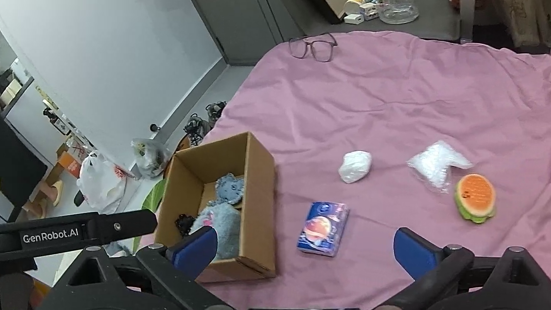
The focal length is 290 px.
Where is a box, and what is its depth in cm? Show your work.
Pixel: (320, 235)
Edge pixels: (305, 222), (342, 233)
Apparent span = √((342 - 305)² + (233 - 222)²) = 39 px
Real span ≈ 5.4 cm
Depth = focal length × real span / apparent span = 290 × 5.4 / 39 = 40.2 cm
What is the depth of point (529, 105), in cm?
37.8
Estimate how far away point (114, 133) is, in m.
1.265
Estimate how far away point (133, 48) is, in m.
1.222
